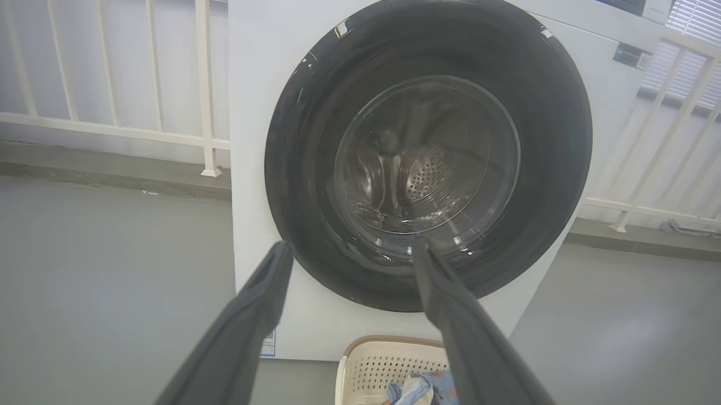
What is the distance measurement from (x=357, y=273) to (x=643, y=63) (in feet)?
1.795

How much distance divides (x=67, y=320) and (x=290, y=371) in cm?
55.0

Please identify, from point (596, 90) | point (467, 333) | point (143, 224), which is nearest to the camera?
point (467, 333)

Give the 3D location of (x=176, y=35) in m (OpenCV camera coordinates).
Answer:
(-0.742, -0.739, 1.086)

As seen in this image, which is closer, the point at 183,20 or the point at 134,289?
the point at 134,289

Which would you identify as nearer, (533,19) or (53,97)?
(533,19)

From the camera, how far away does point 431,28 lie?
1.077 feet

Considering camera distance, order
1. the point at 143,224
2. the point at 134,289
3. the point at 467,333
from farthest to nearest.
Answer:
the point at 143,224 > the point at 134,289 > the point at 467,333

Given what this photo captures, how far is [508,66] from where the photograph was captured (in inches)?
14.01

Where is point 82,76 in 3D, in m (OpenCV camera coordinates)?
(-1.180, -0.601, 1.114)

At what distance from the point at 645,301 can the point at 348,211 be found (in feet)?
4.493

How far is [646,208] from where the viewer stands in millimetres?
1484

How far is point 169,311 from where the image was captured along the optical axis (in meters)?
0.697

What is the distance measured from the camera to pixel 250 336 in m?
0.072

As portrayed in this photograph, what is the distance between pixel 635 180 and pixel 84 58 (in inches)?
106.61

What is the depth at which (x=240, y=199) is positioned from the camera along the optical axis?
432 millimetres

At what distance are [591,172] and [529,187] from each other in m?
0.125

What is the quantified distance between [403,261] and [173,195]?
1220mm

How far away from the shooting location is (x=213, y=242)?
3.245 feet

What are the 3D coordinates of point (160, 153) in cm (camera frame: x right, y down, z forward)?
(-99.4, -31.4, 135.8)

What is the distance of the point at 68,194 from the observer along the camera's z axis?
1113 millimetres

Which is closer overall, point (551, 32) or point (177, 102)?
point (551, 32)

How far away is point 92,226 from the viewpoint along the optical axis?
0.956 meters
